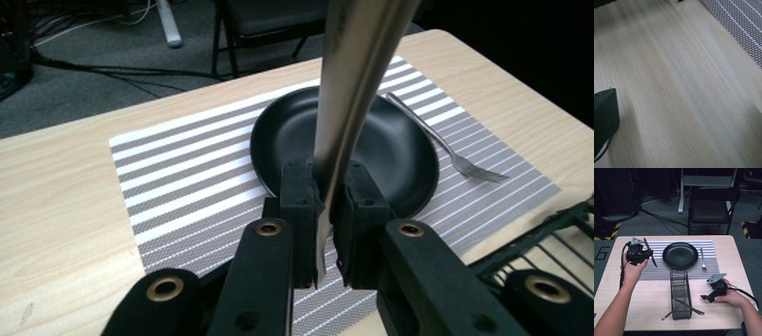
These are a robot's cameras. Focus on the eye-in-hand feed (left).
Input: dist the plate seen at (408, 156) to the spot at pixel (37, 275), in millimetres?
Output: 384 mm.
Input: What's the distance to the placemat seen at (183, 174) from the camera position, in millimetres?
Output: 336 mm.
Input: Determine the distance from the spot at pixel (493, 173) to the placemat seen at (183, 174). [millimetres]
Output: 351 mm.
